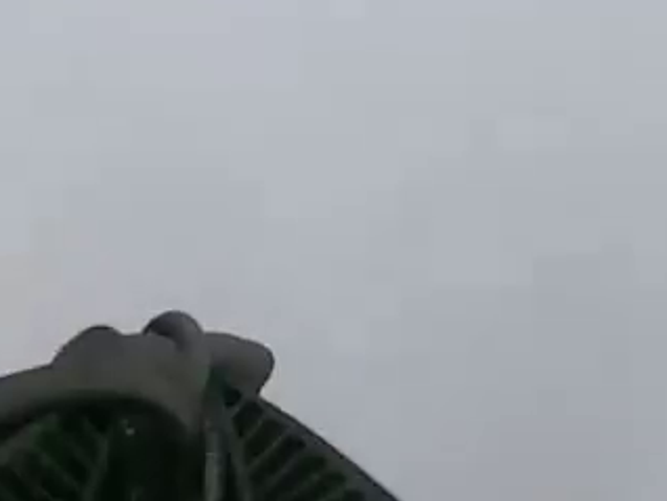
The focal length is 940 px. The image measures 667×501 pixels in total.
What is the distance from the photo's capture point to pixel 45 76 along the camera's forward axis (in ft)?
1.62

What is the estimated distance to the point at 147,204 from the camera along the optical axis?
1.773 ft

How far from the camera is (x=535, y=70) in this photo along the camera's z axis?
1.787ft

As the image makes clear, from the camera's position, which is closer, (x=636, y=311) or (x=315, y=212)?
(x=315, y=212)

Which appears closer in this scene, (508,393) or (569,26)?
(569,26)

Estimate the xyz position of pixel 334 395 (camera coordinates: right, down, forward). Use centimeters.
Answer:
(0.0, 9.5, 62.7)

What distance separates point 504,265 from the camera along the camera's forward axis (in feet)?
1.98

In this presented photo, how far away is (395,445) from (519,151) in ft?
0.72

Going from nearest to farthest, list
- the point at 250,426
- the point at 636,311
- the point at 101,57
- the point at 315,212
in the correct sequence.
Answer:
the point at 250,426, the point at 101,57, the point at 315,212, the point at 636,311

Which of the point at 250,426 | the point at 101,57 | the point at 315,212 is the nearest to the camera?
the point at 250,426

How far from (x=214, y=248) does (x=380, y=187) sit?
0.10 meters

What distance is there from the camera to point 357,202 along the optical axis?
22.22 inches

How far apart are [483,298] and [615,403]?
0.13 metres

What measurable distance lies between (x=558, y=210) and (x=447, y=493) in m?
0.22

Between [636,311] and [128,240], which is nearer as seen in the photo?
[128,240]

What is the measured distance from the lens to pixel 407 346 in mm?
619

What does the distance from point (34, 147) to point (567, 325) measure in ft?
1.16

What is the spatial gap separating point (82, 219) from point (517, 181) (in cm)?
25.8

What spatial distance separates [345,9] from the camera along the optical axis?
50.9 cm

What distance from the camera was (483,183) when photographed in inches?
22.55

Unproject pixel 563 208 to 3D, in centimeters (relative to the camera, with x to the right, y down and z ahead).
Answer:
(13.9, -2.6, 58.9)

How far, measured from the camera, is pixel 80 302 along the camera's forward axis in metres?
0.56

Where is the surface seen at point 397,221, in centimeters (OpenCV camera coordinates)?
(3.8, -1.8, 57.5)
